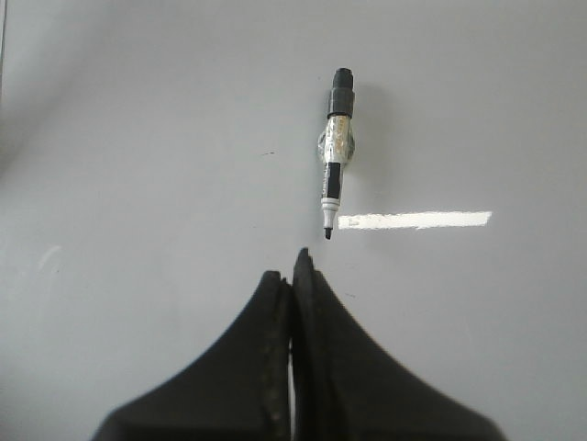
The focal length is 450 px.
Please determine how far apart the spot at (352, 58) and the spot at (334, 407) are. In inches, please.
They're about 13.9 inches apart.
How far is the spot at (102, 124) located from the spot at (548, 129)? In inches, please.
Roughly 14.4 inches.
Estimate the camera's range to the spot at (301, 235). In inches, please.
The spot at (301, 235) sits about 14.2 inches away.
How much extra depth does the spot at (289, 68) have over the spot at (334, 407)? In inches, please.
12.5 inches farther.
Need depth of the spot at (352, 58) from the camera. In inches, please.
The camera is 15.0 inches from the spot at (352, 58).
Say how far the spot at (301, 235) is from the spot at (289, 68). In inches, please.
Roughly 5.6 inches.
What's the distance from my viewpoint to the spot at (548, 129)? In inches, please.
Approximately 14.4 inches.
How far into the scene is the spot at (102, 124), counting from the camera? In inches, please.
That's 15.0 inches.
